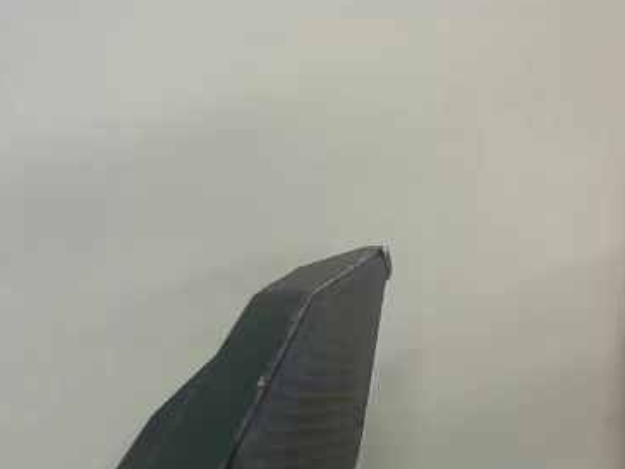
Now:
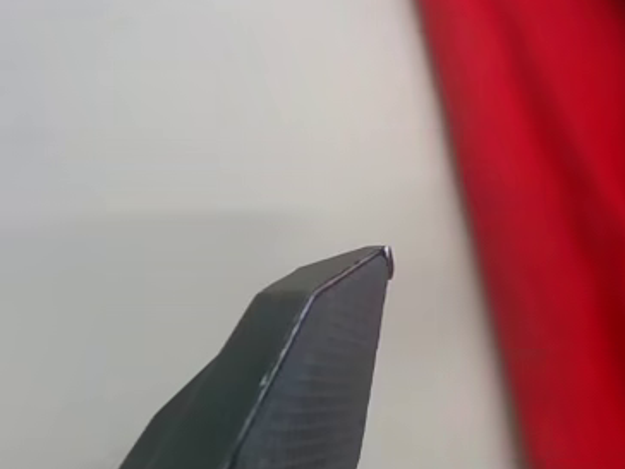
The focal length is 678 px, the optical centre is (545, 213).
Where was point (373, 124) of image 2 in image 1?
out of view
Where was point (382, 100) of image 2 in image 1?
out of view
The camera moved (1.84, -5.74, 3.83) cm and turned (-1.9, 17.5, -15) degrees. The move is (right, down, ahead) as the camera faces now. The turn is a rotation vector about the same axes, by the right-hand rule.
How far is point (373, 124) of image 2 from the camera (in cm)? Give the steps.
In image 1: out of view, so can't triangulate
Estimated depth ~ 14.4 cm
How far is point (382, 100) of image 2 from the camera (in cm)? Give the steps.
In image 1: out of view, so can't triangulate
Estimated depth ~ 14.8 cm
